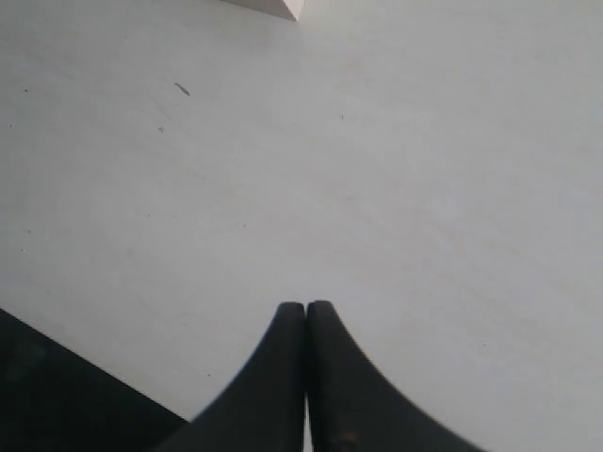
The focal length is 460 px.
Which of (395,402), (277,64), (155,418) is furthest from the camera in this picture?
(155,418)

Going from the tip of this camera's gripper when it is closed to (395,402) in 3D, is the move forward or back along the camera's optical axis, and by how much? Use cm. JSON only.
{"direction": "back", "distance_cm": 4.6}

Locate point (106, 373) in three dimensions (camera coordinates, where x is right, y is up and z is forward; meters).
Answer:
(-0.147, -0.127, 0.358)

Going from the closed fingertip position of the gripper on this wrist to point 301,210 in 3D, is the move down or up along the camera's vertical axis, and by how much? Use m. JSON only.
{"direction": "up", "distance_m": 0.032}

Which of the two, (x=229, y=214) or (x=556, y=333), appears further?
(x=229, y=214)

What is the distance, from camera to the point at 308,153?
313 mm

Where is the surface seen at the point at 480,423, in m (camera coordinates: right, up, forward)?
(0.114, -0.136, 0.295)

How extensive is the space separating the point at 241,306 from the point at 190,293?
0.131 feet

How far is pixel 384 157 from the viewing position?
0.988 feet

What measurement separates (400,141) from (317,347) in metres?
0.23

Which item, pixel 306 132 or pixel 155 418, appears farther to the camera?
pixel 155 418

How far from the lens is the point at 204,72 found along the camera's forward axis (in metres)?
0.33

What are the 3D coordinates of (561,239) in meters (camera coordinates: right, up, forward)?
(0.156, -0.019, 0.279)

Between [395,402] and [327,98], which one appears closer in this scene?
[395,402]

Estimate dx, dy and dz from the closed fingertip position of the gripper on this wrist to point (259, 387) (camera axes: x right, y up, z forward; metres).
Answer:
(-0.008, 0.004, -0.042)

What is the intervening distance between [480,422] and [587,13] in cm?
25.4

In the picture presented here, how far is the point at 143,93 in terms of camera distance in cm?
34.0

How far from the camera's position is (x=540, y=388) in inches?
11.26

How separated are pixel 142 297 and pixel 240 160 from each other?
0.13 meters

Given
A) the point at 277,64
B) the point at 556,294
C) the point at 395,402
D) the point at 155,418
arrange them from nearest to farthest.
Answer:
the point at 395,402, the point at 556,294, the point at 277,64, the point at 155,418

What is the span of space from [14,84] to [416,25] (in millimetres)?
305

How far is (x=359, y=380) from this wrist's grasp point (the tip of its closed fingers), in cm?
4.1

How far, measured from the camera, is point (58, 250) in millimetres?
363

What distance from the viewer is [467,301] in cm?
29.4

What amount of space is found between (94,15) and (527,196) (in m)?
0.33

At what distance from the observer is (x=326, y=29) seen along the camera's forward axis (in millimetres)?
306

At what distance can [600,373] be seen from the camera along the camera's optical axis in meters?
0.28
